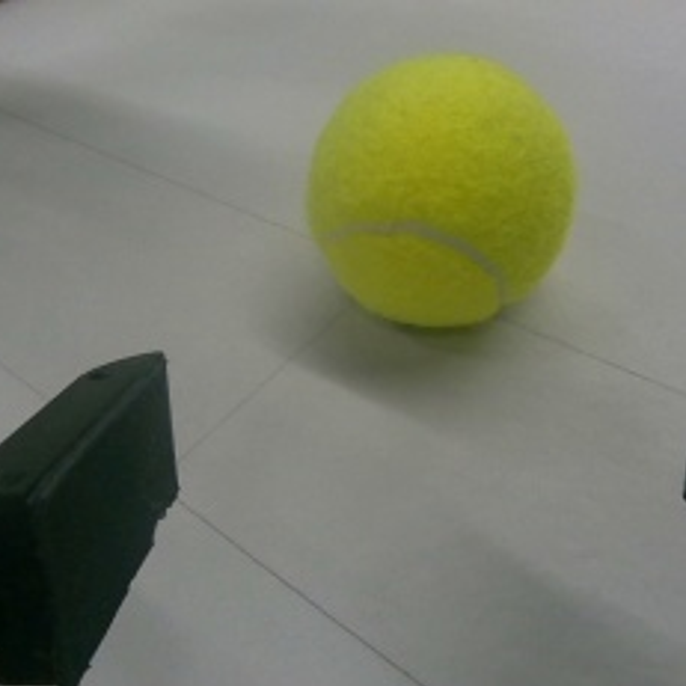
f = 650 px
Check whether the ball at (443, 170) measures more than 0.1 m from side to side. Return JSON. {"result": false}
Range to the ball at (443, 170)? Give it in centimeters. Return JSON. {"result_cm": 13.5}
